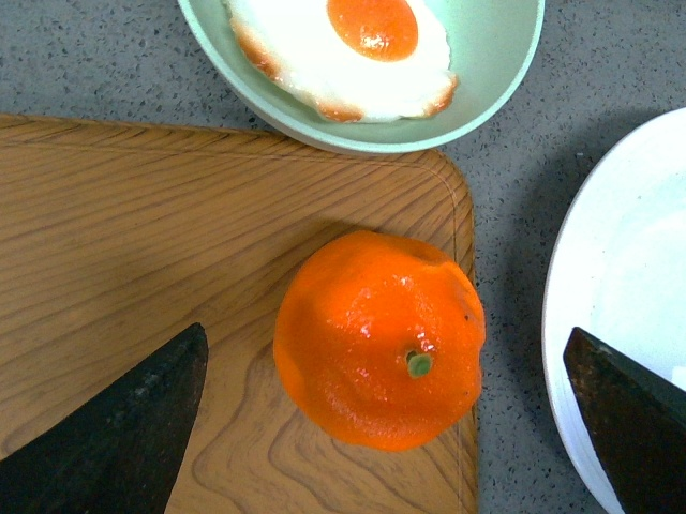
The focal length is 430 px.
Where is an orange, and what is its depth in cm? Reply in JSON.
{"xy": [377, 337], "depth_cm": 12.3}
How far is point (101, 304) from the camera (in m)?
0.150
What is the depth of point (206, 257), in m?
0.161
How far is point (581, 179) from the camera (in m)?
0.223
